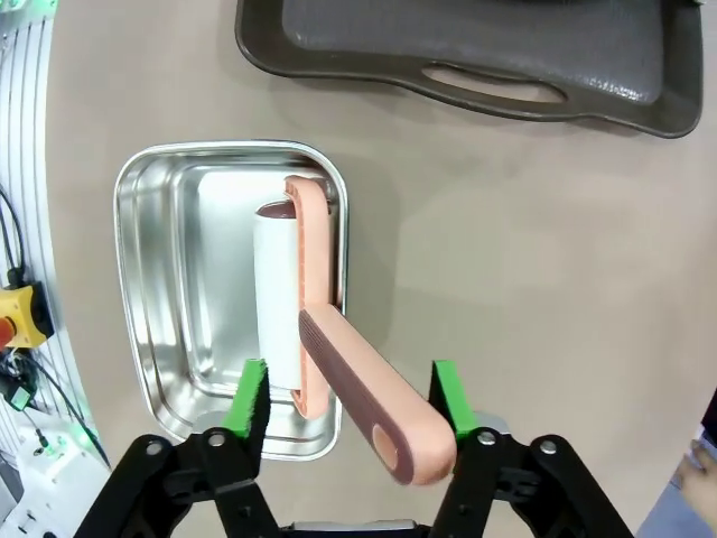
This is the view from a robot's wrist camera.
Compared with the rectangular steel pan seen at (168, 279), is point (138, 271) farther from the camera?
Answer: Nope
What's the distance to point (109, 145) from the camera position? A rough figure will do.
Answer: About 24 cm
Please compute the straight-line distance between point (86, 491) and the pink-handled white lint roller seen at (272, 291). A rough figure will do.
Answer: About 56 cm
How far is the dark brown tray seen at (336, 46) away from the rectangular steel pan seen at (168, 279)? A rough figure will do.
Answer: About 18 cm
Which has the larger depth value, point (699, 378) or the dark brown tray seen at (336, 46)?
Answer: Point (699, 378)
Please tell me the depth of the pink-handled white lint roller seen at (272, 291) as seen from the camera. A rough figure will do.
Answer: About 21 cm
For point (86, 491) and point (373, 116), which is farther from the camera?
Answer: Point (86, 491)
